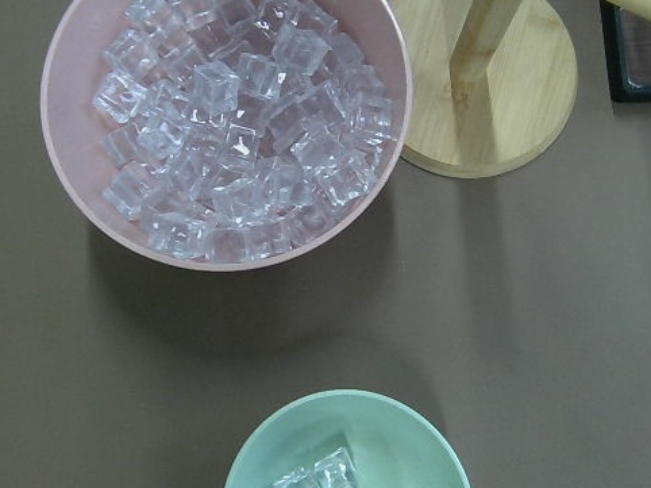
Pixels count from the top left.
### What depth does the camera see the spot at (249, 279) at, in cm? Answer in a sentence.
Looking through the camera, the spot at (249, 279) is about 41.5 cm away.

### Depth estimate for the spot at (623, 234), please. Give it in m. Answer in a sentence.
The spot at (623, 234) sits 0.420 m from the camera.

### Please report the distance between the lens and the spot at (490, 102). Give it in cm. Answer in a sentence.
The spot at (490, 102) lies at roughly 42.5 cm from the camera.

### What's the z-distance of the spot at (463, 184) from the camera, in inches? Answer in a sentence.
Measured from the camera, the spot at (463, 184) is 16.8 in away.

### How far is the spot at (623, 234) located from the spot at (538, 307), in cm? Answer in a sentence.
The Euclidean distance from the spot at (623, 234) to the spot at (538, 307) measures 7.6 cm.

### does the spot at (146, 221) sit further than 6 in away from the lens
Yes

